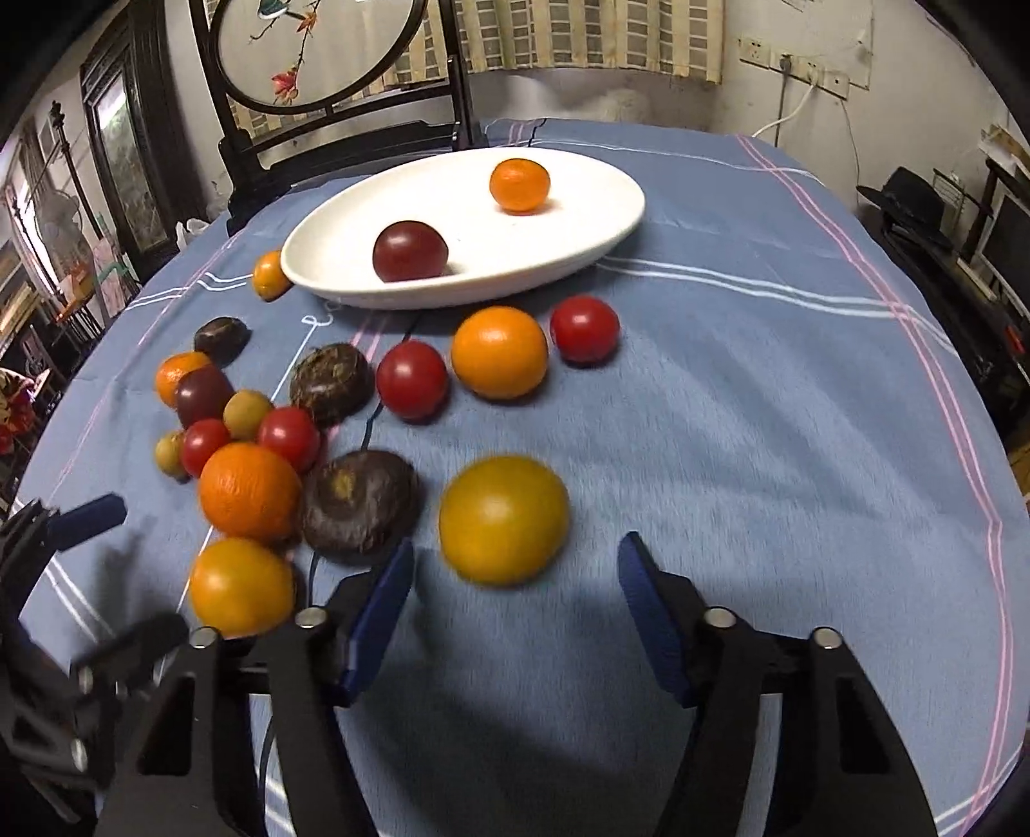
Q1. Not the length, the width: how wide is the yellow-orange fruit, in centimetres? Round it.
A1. Somewhere near 4 cm.

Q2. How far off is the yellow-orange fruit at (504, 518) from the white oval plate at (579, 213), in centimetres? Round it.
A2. I get 24 cm.

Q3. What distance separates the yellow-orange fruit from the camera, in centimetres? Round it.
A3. Somewhere near 10 cm.

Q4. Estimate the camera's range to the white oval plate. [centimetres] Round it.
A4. Maybe 25 cm.

